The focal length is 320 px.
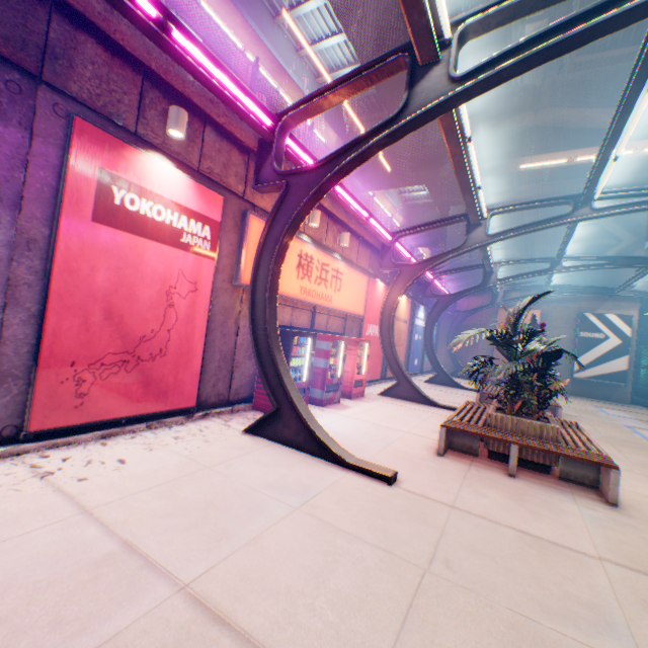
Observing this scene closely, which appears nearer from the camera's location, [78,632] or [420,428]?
[78,632]

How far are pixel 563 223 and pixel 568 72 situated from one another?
10.7 m

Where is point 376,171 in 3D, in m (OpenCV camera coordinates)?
(3.39, -9.90, 21.05)

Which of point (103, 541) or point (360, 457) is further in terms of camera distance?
point (360, 457)

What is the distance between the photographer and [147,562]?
106 inches

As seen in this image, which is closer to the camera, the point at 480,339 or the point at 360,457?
the point at 360,457

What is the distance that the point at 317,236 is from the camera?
991 centimetres

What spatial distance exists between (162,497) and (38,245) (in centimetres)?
364

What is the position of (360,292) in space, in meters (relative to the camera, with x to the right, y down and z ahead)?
(1.41, -1.22, 12.39)

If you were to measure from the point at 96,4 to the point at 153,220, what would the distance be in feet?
9.25

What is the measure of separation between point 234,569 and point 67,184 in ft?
16.7

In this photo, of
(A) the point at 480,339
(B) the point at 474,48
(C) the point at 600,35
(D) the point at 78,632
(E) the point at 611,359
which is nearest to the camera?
(D) the point at 78,632

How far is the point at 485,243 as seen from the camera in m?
10.8

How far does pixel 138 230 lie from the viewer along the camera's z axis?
5.23 meters

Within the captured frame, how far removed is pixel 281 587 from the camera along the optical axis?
2596 mm

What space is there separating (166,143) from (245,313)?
3647 mm

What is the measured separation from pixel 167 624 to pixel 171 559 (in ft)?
2.06

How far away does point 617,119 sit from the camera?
20.2 feet

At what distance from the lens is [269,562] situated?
2.86 meters

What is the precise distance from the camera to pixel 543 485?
540 cm

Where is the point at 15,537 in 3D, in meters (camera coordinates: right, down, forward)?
(-2.65, 1.83, 2.78)

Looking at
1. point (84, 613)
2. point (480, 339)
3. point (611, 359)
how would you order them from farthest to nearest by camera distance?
point (480, 339) → point (611, 359) → point (84, 613)

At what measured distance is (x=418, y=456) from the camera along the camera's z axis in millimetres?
6066
